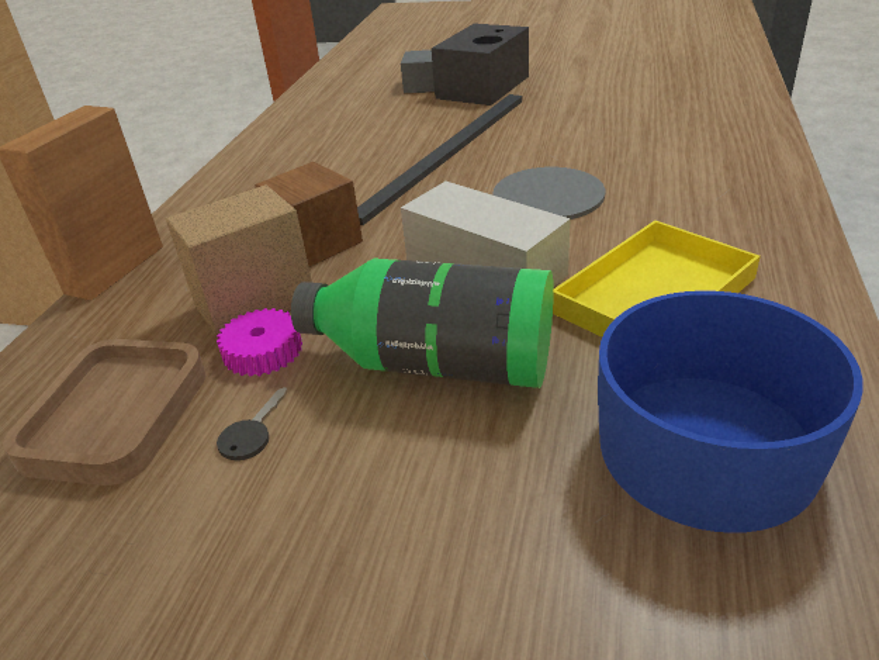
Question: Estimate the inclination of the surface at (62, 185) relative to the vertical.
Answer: ~0°

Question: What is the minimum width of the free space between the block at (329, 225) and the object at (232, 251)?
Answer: ~1.1 centimeters

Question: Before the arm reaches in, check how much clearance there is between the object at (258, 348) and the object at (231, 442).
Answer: ~2.0 centimeters

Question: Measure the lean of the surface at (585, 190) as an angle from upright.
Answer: ~90°

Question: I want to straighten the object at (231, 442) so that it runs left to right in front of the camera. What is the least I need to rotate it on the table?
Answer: ~84°

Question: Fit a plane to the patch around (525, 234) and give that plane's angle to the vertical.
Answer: ~90°

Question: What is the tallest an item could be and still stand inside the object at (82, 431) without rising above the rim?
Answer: ~0.9 centimeters

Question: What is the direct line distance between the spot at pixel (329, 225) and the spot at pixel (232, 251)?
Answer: ~9.7 centimeters

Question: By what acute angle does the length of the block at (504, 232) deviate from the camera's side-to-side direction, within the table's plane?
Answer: ~41°

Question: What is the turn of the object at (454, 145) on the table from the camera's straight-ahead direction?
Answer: ~34°

